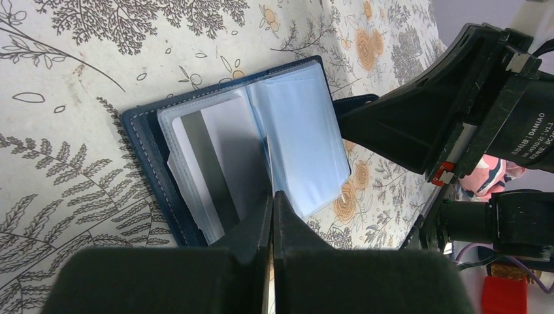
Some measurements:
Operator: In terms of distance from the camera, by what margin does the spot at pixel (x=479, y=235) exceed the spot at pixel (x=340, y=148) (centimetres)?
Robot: Something like 18.3 cm.
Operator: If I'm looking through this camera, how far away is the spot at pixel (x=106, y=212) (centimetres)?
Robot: The depth is 11.7 cm.
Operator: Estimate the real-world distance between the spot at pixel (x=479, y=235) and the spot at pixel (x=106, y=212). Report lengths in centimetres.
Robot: 46.7 cm
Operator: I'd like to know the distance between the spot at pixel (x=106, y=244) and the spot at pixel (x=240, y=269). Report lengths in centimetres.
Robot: About 10.0 cm, straight-line.
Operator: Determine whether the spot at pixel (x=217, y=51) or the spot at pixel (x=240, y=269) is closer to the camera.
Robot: The spot at pixel (x=240, y=269), I think.
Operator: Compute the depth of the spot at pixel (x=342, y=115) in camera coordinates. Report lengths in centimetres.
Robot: It's about 23.5 cm away.
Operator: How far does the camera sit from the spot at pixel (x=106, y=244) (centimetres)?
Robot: Depth: 11.6 cm.
